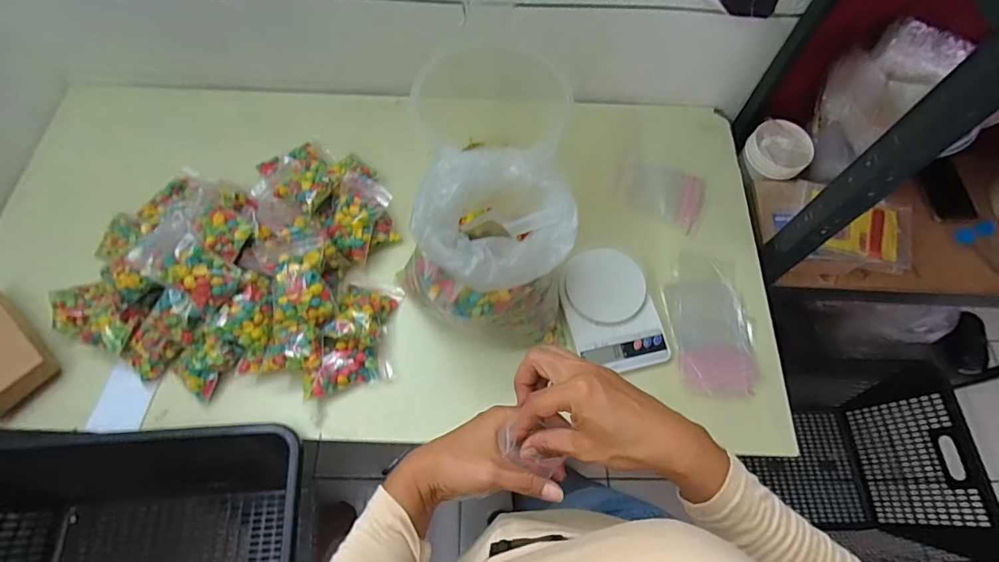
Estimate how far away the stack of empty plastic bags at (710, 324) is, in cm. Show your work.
Edge pixels: (692, 252), (725, 397)
Actual size ≈ 21.6 cm
Size in the image = √((725 − 692)² + (397 − 252)²) = 149 px
Focal length ≈ 480 px
Distance from the camera = focal length × actual size ÷ size in the image = 480 × 21.6 ÷ 149 = 69.6 cm
